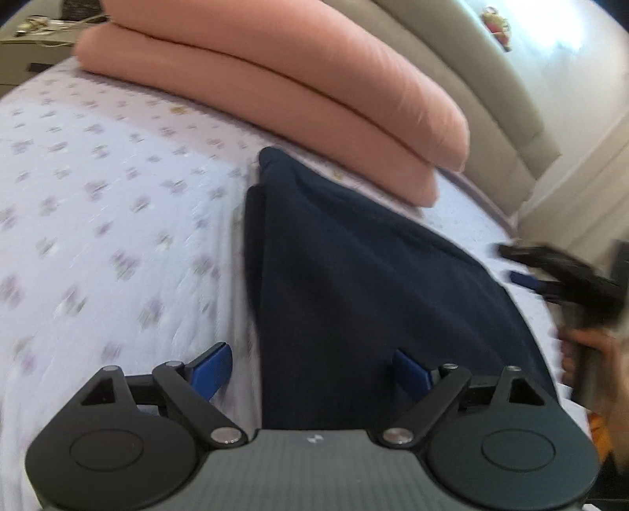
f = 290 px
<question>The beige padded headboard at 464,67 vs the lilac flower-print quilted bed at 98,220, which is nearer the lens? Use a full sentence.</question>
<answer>Of the beige padded headboard at 464,67 and the lilac flower-print quilted bed at 98,220, nearest the camera position is the lilac flower-print quilted bed.</answer>
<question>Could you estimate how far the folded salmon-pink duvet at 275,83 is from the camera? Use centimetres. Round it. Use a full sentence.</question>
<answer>Relative to the camera, the folded salmon-pink duvet at 275,83 sits at a depth of 28 cm.</answer>
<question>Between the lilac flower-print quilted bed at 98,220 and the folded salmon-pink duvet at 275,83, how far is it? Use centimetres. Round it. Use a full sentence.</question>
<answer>The actual distance between the folded salmon-pink duvet at 275,83 and the lilac flower-print quilted bed at 98,220 is close to 25 cm.</answer>
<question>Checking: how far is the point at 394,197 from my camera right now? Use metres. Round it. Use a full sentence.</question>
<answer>The point at 394,197 sits 0.46 m from the camera.</answer>
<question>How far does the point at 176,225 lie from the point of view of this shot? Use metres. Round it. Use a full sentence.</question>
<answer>Measured from the camera, the point at 176,225 is 0.18 m away.</answer>
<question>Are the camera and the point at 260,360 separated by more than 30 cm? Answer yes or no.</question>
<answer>No.</answer>
